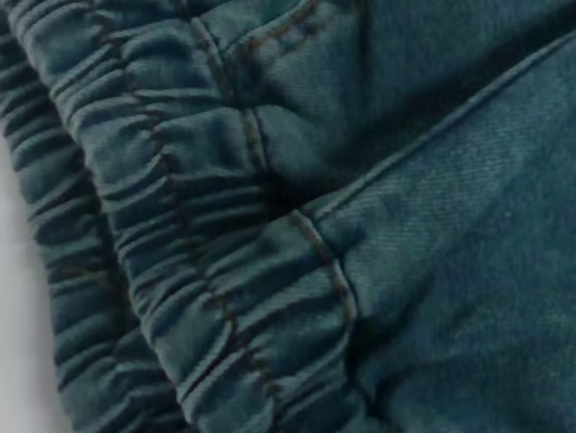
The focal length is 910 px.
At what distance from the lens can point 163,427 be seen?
21.5 centimetres

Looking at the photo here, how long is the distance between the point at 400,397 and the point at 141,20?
0.372 feet

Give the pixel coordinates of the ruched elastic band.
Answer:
(211, 309)

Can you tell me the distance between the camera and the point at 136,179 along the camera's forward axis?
21.3cm

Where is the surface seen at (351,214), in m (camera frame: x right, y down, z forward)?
(0.015, 0.000, 0.220)

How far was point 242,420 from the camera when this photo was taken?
0.205 metres

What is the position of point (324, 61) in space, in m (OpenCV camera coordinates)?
(0.009, -0.039, 0.233)

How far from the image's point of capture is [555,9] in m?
0.243

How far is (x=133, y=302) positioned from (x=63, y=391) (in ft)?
0.095

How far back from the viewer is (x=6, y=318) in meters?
0.224

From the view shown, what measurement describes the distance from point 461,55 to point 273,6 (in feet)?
0.162

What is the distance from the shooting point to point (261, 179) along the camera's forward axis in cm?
22.0

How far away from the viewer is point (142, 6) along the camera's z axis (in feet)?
0.746

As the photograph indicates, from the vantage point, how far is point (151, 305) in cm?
20.8
